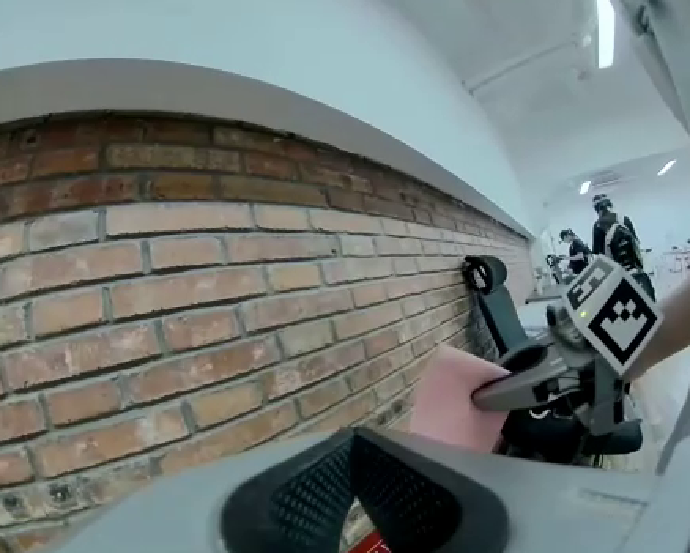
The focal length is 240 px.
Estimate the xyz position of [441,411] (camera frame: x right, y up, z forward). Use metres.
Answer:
(0.108, -0.146, 0.223)

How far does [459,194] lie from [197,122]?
0.97 meters

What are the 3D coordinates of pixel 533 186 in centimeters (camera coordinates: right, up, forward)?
(275.0, 142.6, 295.4)

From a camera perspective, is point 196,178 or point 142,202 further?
point 196,178

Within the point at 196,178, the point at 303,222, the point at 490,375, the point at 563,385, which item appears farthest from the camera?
the point at 303,222

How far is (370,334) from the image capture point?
1.733 ft

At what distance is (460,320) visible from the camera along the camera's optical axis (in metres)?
0.85

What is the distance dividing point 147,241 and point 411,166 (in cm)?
68.0

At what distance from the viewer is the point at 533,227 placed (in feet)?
8.60

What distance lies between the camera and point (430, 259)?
2.602ft

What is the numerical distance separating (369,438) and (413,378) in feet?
1.89

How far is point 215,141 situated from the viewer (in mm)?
396

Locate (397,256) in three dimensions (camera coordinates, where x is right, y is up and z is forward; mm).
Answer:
(149, 60, 669)

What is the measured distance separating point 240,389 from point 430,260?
0.69 metres

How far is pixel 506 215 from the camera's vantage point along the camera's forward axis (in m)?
1.42

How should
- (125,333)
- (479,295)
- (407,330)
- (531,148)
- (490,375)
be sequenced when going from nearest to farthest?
(490,375), (125,333), (407,330), (479,295), (531,148)

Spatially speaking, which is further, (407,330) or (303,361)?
(407,330)

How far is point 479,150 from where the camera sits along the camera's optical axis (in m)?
1.23

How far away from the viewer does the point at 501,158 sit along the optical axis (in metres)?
1.91

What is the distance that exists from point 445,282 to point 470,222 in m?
0.56

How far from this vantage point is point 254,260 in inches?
15.60

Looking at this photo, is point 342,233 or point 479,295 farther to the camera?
point 479,295

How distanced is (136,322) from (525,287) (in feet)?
9.04
